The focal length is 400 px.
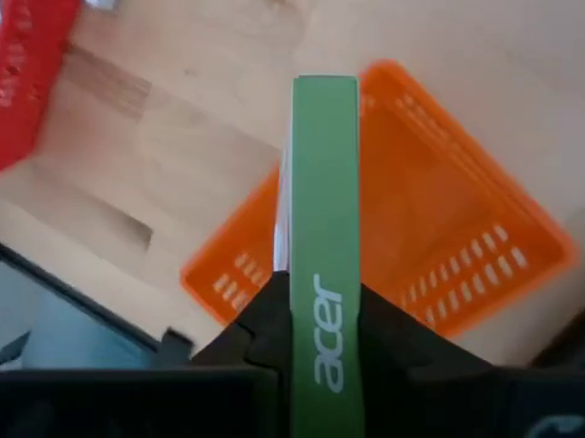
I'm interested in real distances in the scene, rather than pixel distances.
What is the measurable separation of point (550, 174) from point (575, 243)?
4.0cm

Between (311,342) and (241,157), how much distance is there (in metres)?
0.179

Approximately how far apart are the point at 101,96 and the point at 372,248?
0.201 m

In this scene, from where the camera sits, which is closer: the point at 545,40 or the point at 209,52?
the point at 545,40

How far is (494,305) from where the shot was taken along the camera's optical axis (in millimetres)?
189

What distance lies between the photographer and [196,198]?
261 millimetres

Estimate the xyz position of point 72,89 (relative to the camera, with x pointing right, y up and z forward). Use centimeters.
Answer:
(-15.0, 8.8, 26.0)

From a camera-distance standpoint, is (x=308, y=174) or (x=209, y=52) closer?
(x=308, y=174)

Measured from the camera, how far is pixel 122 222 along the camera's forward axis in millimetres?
284

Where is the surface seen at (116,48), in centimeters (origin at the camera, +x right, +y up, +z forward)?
(-11.1, 10.8, 24.2)

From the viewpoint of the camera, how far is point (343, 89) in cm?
9.5

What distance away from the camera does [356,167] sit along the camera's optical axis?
0.298ft

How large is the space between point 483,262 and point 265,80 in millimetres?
152

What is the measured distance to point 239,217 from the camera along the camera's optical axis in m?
0.204

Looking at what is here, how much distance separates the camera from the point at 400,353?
6.4cm

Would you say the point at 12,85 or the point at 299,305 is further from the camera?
the point at 12,85

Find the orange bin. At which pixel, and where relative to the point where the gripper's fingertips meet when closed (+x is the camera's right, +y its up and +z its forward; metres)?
(452,231), offset (0.084, 0.012, 0.115)

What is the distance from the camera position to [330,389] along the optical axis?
0.077 metres
